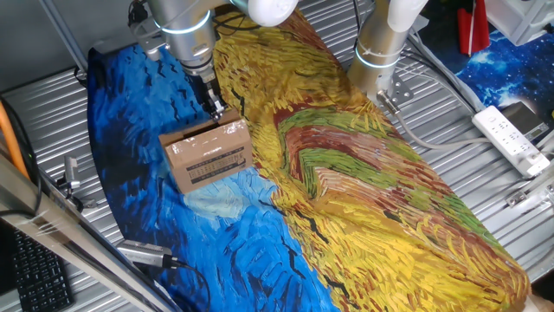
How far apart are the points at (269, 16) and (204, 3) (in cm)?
12.9
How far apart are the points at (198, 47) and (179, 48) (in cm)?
3.5
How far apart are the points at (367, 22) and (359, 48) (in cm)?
8.8
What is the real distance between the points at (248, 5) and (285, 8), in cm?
6.1
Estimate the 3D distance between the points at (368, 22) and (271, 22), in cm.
45.5
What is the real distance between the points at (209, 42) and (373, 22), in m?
0.463
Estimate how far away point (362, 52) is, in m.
1.091
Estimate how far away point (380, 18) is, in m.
0.971
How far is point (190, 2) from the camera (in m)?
0.652
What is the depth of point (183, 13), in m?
0.662
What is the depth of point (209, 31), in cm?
73.5
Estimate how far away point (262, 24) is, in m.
0.652
